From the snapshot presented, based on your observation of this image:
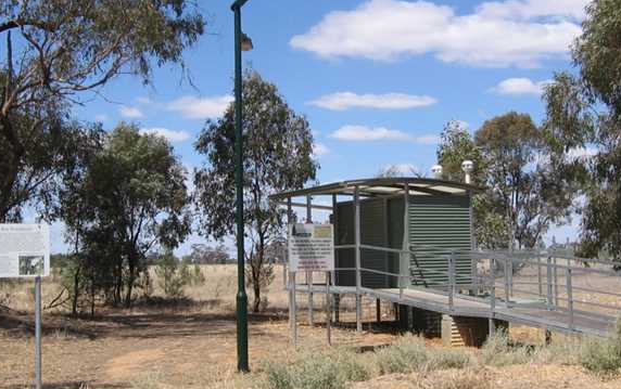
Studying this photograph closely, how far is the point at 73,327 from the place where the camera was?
23.8m

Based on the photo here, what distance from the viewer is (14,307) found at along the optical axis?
3225 centimetres

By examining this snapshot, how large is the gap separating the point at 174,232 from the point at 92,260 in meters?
2.99

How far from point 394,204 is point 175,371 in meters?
7.73

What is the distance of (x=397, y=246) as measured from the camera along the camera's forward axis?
20750 mm

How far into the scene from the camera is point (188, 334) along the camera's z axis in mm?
22404

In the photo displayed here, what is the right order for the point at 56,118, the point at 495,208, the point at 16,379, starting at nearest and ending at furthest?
1. the point at 16,379
2. the point at 56,118
3. the point at 495,208

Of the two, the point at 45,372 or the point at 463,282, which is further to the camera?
the point at 463,282

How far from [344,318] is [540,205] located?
60.2ft

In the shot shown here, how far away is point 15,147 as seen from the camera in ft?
74.1

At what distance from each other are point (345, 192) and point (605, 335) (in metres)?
9.34

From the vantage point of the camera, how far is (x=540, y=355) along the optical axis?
37.9 ft

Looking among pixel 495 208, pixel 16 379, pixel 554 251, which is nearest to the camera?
pixel 16 379

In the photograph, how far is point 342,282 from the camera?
23.3 m

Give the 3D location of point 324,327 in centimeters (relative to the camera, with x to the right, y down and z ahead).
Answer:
(36, 354, 2372)

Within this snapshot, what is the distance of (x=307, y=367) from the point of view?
28.4ft

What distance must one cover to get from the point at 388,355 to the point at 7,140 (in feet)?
52.3

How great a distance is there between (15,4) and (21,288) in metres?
26.5

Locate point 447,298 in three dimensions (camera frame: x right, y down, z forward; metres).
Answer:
(2.84, 2.16, 18.48)

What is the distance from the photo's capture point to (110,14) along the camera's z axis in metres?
20.6

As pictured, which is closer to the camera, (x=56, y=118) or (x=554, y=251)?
(x=554, y=251)

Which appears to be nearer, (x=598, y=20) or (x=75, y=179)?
(x=598, y=20)

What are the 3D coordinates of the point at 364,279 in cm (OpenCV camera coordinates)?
(135, 212, 2241)
